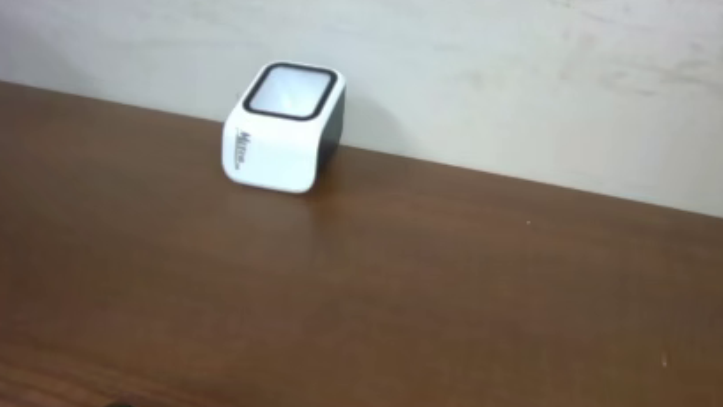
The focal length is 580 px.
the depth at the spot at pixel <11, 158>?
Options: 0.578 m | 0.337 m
0.578 m

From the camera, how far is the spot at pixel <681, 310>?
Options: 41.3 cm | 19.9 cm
41.3 cm

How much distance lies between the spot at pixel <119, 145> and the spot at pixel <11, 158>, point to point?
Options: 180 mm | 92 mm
92 mm

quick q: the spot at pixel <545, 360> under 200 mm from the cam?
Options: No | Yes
No

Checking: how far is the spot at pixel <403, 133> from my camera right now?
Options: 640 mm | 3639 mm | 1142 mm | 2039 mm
640 mm

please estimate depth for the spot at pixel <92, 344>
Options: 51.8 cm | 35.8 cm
35.8 cm

